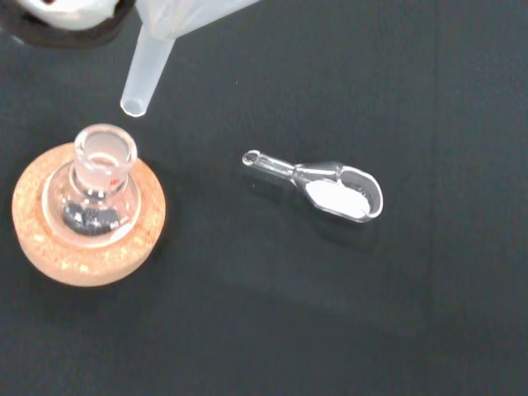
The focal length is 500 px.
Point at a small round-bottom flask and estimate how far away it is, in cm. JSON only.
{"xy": [91, 195], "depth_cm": 24.7}
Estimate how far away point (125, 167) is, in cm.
22.7
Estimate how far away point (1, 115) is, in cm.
30.8
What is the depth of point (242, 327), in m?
0.31
